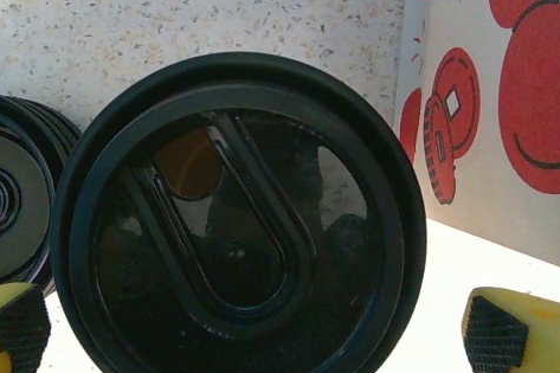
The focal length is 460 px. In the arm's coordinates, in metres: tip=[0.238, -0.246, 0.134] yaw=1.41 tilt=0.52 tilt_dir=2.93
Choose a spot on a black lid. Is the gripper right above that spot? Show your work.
Black lid: at (238, 229)
Going straight down, the gripper lands at: (250, 302)
Gap right in the picture ≈ -0.002 m
Gap up in the picture ≈ 0.015 m
Picture right, in the arm's axes = (cos(yaw), sin(yaw)) = (cos(1.41), sin(1.41)) = (0.160, 0.987)
Picture up, in the arm's axes = (-sin(yaw), cos(yaw)) = (-0.987, 0.160)
Move = gap right × picture right + gap up × picture up = -0.002 × (0.160, 0.987) + 0.015 × (-0.987, 0.160) = (-0.015, 0.000) m
New position = tip + move = (0.238, -0.246) + (-0.015, 0.000) = (0.223, -0.246) m
Distance to move = √((-0.015)² + 0.000²) = 0.015 m
Lined up (within 0.02 m)? 0.015 < 0.02, so yes
